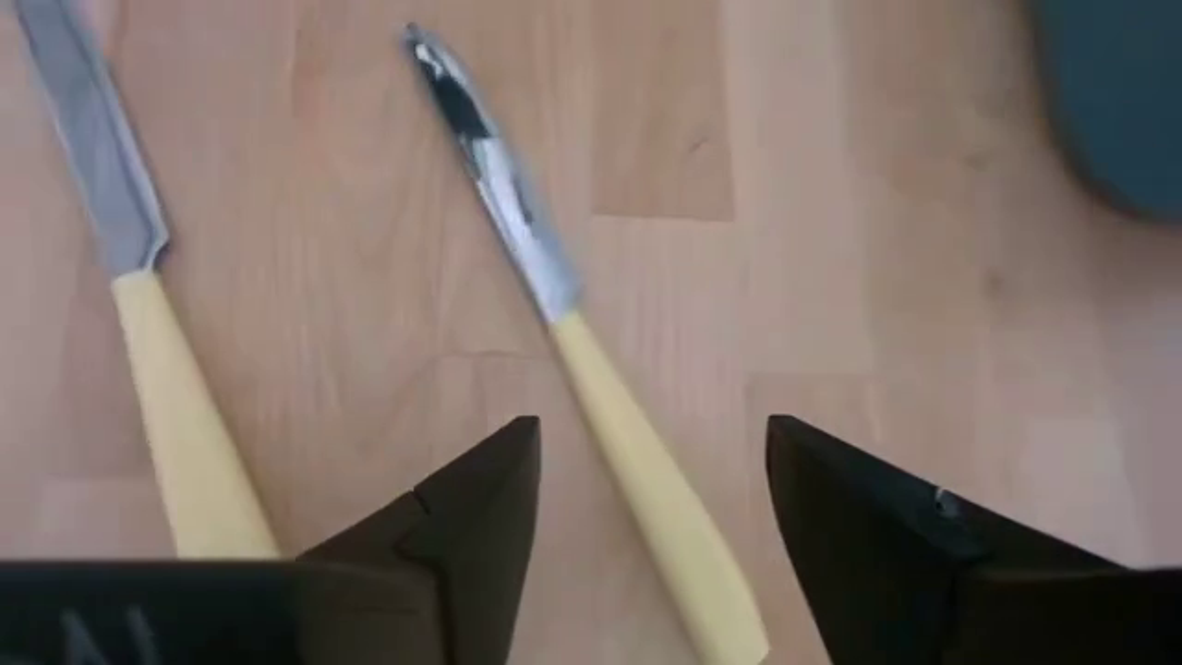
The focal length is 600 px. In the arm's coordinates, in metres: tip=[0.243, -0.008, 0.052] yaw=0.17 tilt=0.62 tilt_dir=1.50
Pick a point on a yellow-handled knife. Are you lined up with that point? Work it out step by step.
Yellow-handled knife: at (684, 536)
Going straight down, the gripper lands at: (594, 453)
Offset right in the picture ≈ 0.026 m
Offset up in the picture ≈ -0.023 m
Picture right, in the arm's axes = (cos(yaw), sin(yaw)) = (cos(0.17), sin(0.17)) = (0.986, 0.169)
Picture up, in the arm's axes = (-sin(yaw), cos(yaw)) = (-0.169, 0.986)
Move = offset right * picture right + offset up * picture up = 0.026 * (0.986, 0.169) + (-0.023) * (-0.169, 0.986) = (0.030, -0.018) m
Target = tip + move = (0.243, -0.008) + (0.030, -0.018) = (0.273, -0.026) m
Distance to move = sqrt(0.030^2 + (-0.018)^2) = 0.035 m
Lined up (within 0.02 m)? 0.035 >= 0.02, so no
